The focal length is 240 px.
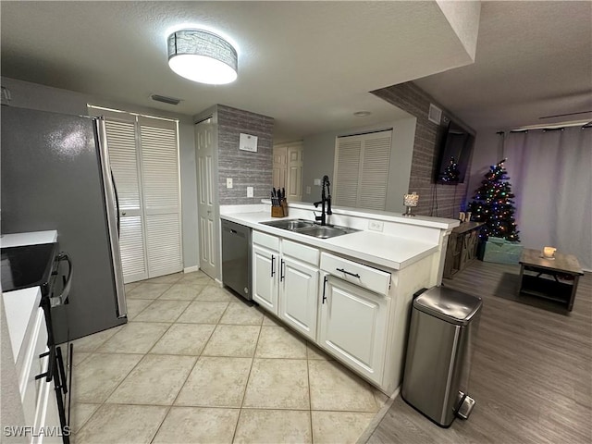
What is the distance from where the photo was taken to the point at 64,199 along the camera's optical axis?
5.73ft

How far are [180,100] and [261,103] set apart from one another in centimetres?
83

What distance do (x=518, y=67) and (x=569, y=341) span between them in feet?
8.12

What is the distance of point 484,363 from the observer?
1.79 metres

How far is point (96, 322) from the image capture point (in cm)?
201

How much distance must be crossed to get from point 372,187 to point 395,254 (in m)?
2.34

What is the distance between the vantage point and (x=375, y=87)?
6.66 feet

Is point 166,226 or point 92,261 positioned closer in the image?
point 92,261

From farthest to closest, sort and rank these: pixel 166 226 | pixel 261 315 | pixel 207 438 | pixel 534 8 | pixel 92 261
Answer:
pixel 166 226 > pixel 261 315 > pixel 92 261 > pixel 534 8 > pixel 207 438

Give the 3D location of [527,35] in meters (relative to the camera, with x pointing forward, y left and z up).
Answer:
(1.75, -1.68, 1.36)

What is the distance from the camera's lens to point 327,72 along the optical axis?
5.90 ft

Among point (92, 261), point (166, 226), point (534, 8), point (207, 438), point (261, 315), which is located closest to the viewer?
point (207, 438)

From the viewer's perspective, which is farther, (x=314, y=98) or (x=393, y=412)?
(x=314, y=98)

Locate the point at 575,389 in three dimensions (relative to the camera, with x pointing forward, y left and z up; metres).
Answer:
(1.57, -1.83, -1.10)

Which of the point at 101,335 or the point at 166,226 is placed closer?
the point at 101,335

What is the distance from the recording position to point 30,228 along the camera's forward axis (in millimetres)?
1659

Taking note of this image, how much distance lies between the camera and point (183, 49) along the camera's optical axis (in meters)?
1.31

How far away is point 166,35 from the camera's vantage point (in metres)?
1.38

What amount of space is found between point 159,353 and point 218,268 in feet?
3.99

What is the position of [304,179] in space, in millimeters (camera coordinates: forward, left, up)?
(4566, -167, 799)

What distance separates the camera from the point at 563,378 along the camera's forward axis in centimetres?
166

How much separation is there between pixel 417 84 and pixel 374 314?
105 inches

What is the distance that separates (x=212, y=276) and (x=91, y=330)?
1.32 metres
